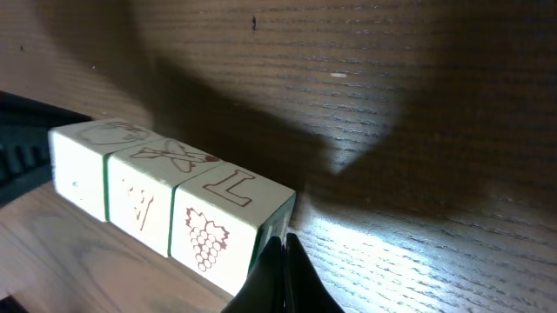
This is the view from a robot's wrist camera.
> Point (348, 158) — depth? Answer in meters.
0.10 meters.
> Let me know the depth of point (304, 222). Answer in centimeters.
11 centimeters.
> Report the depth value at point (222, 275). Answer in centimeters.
9 centimeters.
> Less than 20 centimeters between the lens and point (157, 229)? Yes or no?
Yes.
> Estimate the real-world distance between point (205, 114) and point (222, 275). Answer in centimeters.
7 centimeters.
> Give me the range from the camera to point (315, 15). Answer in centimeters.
9 centimeters.
